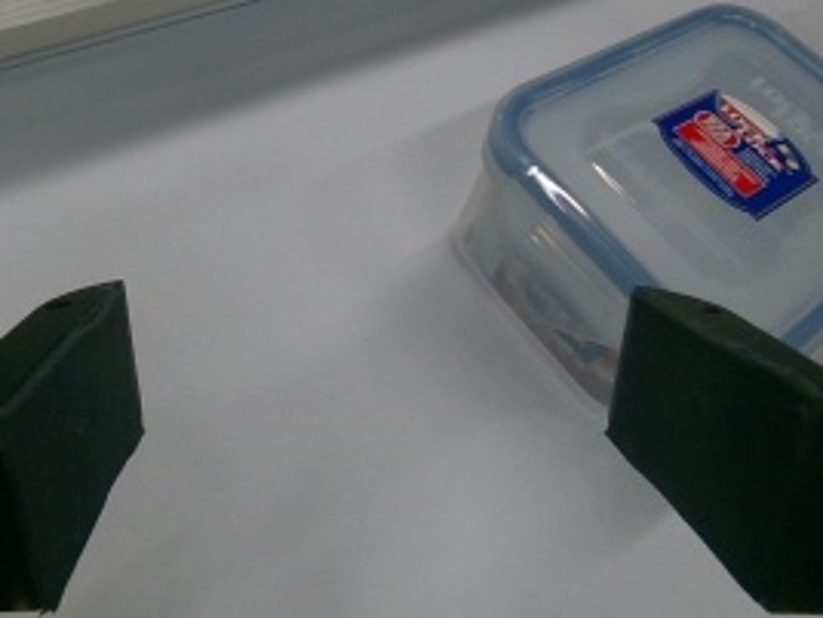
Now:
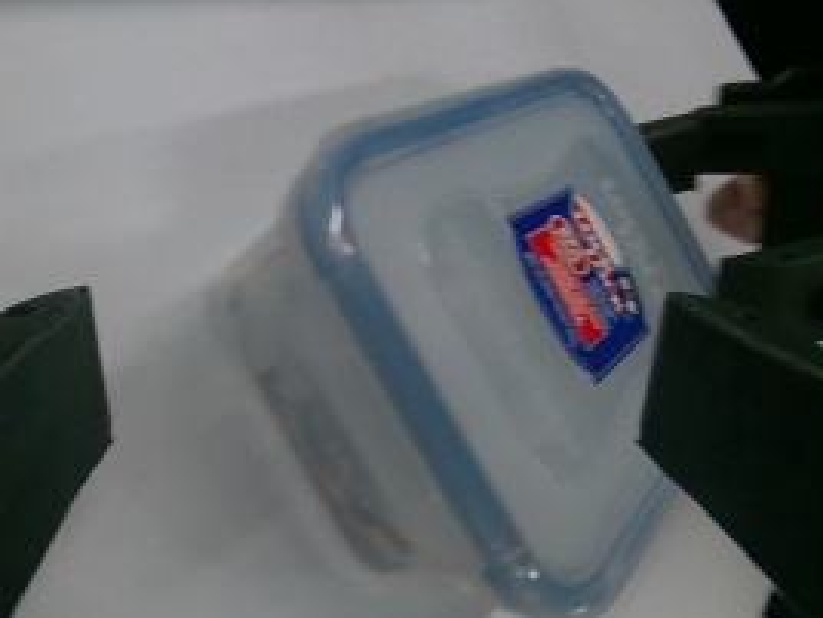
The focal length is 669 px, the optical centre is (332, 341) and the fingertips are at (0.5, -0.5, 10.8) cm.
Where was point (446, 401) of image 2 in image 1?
[616, 236]
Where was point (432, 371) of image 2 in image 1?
[602, 220]
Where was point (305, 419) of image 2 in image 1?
[529, 293]
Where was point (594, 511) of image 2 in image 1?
[769, 304]
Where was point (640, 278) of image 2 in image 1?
[802, 143]
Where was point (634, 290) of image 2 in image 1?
[795, 152]
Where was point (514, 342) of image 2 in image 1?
[669, 197]
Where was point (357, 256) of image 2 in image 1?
[535, 162]
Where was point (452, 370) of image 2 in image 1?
[618, 218]
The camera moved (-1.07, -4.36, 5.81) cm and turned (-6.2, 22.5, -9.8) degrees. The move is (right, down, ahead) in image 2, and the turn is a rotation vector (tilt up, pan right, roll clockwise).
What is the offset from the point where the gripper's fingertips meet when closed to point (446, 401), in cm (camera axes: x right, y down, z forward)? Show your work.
Same point in image 1: (616, 236)
Lens distortion: small
Without the rotation = (616, 236) rotated by (6.2, -22.5, 9.8) degrees = (360, 197)
Parallax in y = 197 - 401 = -204 px
Pixels from centre = 197 - 341 = -144 px
Depth = (focal length × move down - pixels from centre × move ahead) / parallax = (669 × (-4.36) - (-144) × 5.81) / (-204) = (-2916.84 - (-836.64)) / (-204) = -2080.2 / (-204) = 10.2 cm
Right of the camera = (x - centre x) × depth / focal length = (446 - 332) × 10.2 / 669 = 1.7 cm
Down from the camera = (y - centre y) × depth / focal length = (401 - 341) × 10.2 / 669 = 0.9 cm
From the fingertips = (right, down, depth) - fingertips = (1.7, 0.9, 10.2) - (0.5, -0.5, 10.8) = (1.2, 1.4, -0.6) cm
Between the fingers? maybe
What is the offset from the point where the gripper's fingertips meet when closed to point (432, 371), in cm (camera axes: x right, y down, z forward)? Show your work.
Same point in image 1: (602, 220)
Lens distortion: small
Without the rotation = (602, 220) rotated by (6.2, -22.5, 9.8) degrees = (351, 179)
Parallax in y = 179 - 371 = -192 px
Pixels from centre = 179 - 341 = -162 px
Depth = (focal length × move down - pixels from centre × move ahead) / parallax = (669 × (-4.36) - (-162) × 5.81) / (-192) = (-2916.84 - (-941.22)) / (-192) = -1975.62 / (-192) = 10.3 cm
Right of the camera = (x - centre x) × depth / focal length = (432 - 332) × 10.3 / 669 = 1.5 cm
Down from the camera = (y - centre y) × depth / focal length = (371 - 341) × 10.3 / 669 = 0.5 cm
From the fingertips = (right, down, depth) - fingertips = (1.5, 0.5, 10.3) - (0.5, -0.5, 10.8) = (1.0, 1.0, -0.5) cm
Between the fingers? yes
